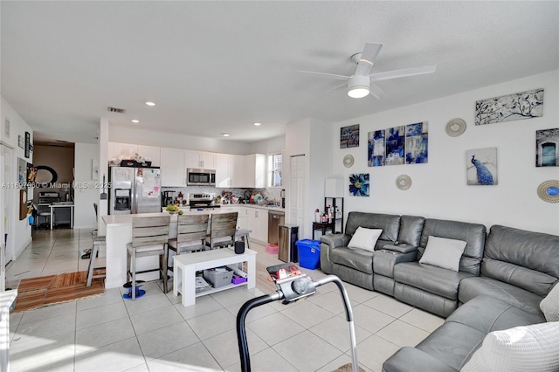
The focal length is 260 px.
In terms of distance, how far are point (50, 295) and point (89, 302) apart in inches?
24.6

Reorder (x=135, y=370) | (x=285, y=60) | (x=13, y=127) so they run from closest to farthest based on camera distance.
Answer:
1. (x=135, y=370)
2. (x=285, y=60)
3. (x=13, y=127)

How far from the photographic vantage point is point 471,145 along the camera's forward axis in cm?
344

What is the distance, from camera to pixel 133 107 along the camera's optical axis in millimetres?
4344

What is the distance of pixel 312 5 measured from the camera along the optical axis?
1.84 metres

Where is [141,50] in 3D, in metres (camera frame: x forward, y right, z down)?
(2.48, -1.30, -1.28)

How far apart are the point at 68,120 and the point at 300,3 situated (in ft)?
18.1

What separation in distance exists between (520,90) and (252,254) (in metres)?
3.81

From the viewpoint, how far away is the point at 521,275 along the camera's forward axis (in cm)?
257

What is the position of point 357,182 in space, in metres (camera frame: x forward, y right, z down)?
(4.75, 1.41, -0.07)

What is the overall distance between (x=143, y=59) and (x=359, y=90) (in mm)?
2170

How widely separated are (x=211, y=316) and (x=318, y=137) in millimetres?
3466

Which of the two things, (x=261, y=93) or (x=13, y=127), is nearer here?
(x=261, y=93)

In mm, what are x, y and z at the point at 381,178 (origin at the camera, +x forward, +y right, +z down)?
(4430, 1712, -125)

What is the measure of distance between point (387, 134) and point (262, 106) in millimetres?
2096

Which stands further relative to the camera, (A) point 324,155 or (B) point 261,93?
(A) point 324,155

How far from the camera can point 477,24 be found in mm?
2041

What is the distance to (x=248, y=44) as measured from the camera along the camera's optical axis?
7.76ft

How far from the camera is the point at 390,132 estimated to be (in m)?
4.29

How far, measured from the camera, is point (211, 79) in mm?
3168

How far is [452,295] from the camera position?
2744 mm

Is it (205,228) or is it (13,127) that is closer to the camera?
(205,228)

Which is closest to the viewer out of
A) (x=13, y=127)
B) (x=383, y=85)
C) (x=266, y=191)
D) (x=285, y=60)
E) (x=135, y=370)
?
(x=135, y=370)
